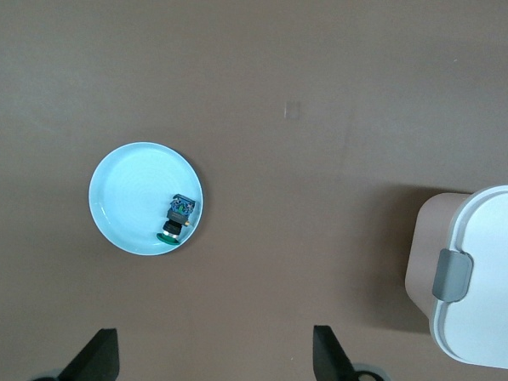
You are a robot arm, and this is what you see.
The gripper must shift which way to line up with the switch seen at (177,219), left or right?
left
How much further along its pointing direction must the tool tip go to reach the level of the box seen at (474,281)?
about 23.9 centimetres
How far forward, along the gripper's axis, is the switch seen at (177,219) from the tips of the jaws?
about 35.9 centimetres
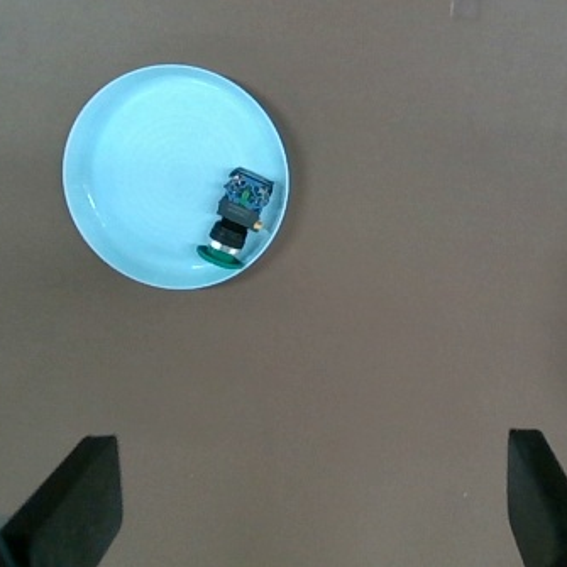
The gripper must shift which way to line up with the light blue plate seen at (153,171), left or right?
left
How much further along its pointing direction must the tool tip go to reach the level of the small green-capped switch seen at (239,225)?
about 36.6 centimetres
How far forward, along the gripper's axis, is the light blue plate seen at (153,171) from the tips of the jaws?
about 38.5 centimetres
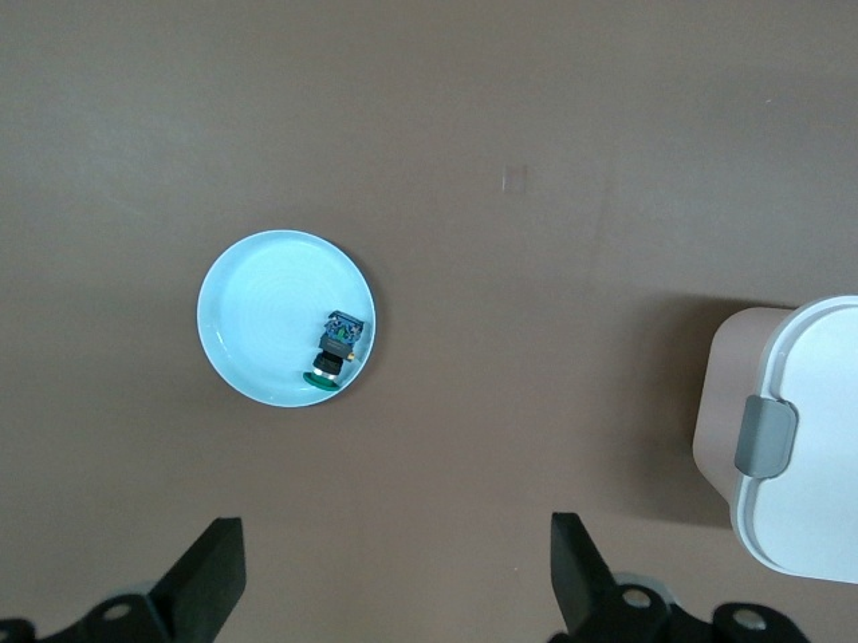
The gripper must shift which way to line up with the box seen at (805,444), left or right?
right
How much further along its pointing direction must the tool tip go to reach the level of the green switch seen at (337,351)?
about 36.2 centimetres
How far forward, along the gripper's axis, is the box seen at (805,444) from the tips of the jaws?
about 24.2 centimetres
